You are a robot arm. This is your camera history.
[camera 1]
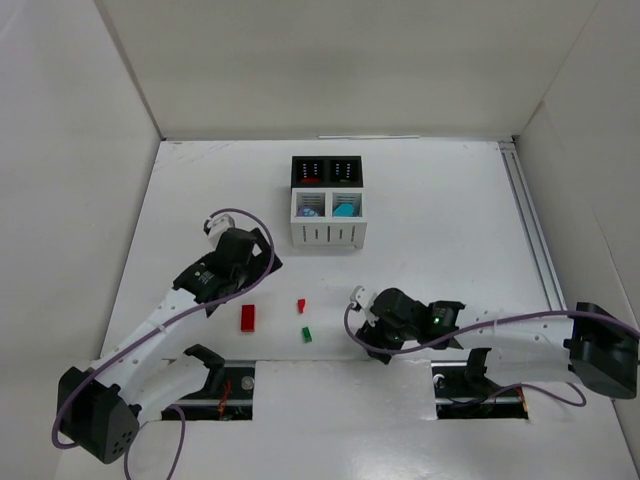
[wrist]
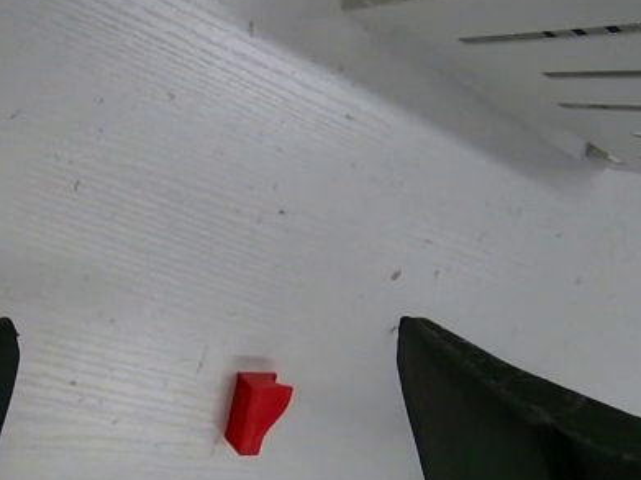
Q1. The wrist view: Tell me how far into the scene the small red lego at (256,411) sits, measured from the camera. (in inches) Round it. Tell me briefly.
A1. Depth: 11 inches.

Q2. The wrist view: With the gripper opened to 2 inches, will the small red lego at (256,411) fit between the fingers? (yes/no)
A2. yes

